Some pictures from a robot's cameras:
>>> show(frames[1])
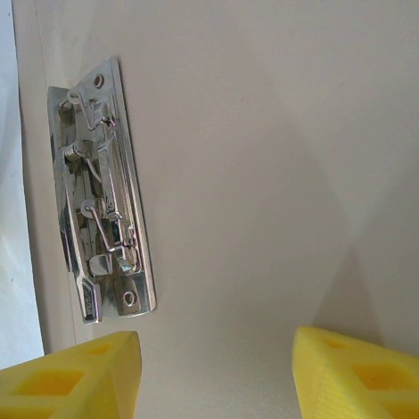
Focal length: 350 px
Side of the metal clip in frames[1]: left.
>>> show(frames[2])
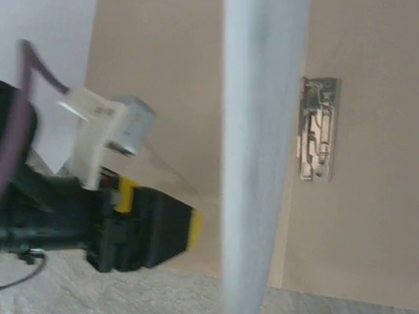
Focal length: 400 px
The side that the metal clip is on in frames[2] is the right.
